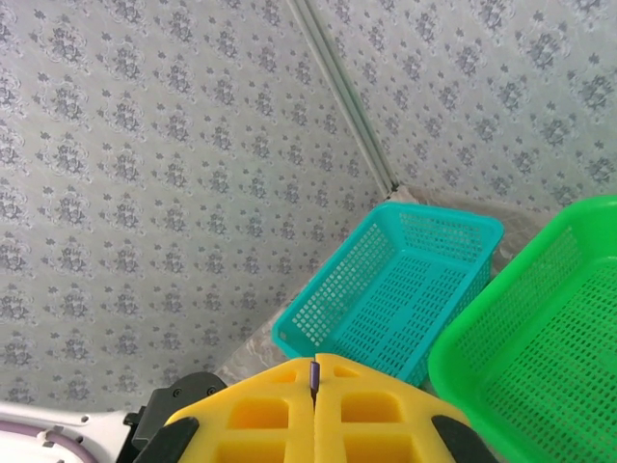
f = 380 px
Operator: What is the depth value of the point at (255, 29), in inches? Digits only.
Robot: 28.6
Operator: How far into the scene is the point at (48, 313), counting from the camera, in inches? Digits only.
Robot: 25.6
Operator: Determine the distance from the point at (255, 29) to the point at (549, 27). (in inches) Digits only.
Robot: 19.6
